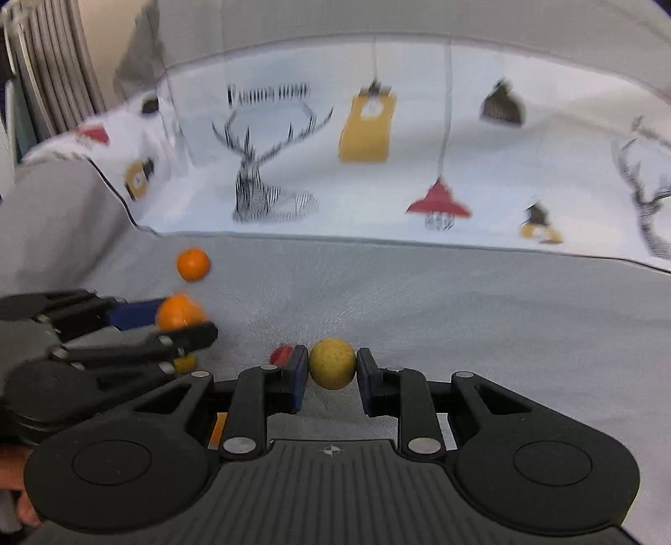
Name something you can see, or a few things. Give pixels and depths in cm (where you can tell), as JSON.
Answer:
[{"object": "red fruit", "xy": [282, 354]}, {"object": "loose orange", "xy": [193, 263], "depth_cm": 32.5}, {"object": "round yellow fruit", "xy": [332, 365], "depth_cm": 12.9}]

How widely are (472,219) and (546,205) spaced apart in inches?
4.60

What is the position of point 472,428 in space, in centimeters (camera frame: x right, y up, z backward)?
(3.5, -3.6, -6.7)

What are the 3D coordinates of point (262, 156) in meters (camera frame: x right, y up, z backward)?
(-0.096, 0.177, -0.412)

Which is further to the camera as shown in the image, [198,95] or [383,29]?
[198,95]

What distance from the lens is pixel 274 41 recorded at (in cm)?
33.9

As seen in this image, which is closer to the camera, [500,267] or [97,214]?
[500,267]

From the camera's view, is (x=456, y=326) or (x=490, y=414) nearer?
(x=490, y=414)

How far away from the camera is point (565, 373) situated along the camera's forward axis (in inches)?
8.24

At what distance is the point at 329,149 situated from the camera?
1.243 feet

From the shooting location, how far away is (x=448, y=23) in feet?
0.91

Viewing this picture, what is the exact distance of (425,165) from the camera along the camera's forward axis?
1.186 ft

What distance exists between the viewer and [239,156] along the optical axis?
440mm

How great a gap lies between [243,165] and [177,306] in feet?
1.00

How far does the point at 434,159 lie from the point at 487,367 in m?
0.25

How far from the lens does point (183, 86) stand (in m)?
0.39

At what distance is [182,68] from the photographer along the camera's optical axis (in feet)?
1.23

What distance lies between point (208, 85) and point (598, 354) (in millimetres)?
600
